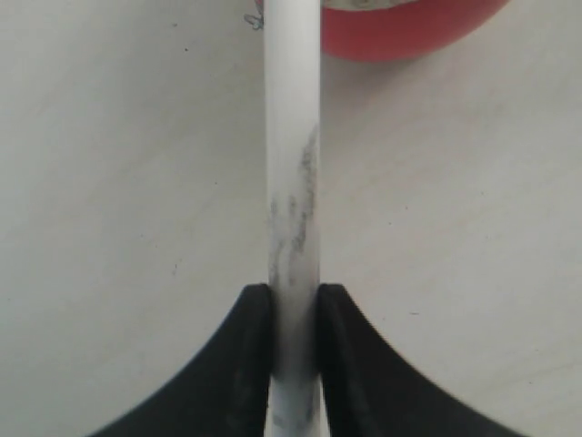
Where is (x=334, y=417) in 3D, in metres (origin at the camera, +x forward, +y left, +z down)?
(0.090, -0.009, 0.044)

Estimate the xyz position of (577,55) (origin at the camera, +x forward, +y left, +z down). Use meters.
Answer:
(0.216, -0.138, -0.068)

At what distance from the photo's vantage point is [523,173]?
0.23m

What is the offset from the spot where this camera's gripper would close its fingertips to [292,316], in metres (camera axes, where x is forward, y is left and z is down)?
(-0.014, 0.001, -0.004)

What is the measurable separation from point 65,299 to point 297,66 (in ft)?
0.92

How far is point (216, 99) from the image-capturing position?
269 millimetres

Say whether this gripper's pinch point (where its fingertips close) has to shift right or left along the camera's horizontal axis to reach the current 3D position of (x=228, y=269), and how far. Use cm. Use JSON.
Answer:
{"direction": "left", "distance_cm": 3.9}

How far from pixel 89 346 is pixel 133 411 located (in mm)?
282

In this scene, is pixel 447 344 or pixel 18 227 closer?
pixel 447 344

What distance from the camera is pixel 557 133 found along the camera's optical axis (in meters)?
0.22

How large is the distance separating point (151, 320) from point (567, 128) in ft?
0.87

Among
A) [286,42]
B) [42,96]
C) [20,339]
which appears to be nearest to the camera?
[286,42]

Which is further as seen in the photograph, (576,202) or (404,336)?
(404,336)

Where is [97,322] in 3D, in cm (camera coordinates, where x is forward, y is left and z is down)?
(30.8, 13.1, 8.5)

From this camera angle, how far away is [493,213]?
0.23 metres

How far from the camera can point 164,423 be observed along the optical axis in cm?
6.1

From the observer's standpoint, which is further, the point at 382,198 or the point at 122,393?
the point at 122,393

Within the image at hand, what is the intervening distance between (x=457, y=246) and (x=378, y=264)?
0.04m

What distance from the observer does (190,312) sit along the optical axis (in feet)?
0.94

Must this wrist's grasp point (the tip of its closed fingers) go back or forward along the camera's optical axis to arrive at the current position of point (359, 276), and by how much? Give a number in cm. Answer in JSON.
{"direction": "forward", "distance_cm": 13.6}

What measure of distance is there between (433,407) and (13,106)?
0.34m

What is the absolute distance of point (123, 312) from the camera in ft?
0.99

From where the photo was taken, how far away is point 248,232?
0.27 meters

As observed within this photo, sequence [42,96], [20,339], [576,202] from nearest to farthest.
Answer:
[576,202] < [42,96] < [20,339]

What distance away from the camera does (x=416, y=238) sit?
245 millimetres

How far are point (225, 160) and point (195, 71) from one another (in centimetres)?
5.7

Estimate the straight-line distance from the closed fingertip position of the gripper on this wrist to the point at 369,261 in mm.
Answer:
141
